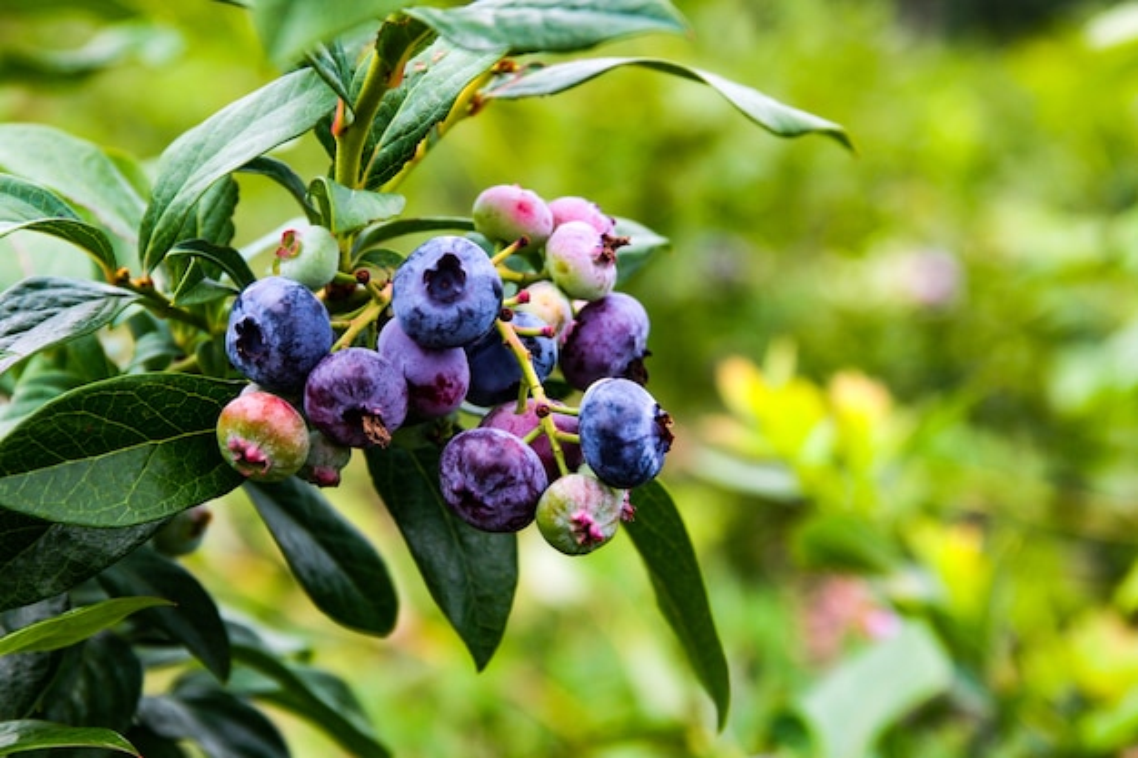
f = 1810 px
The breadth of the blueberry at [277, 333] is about 0.014 m.
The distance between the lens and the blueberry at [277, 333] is 0.227 m.
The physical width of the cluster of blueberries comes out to 0.054 m.
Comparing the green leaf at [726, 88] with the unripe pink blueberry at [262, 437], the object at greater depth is the green leaf.
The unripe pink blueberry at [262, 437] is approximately 0.012 m in width.
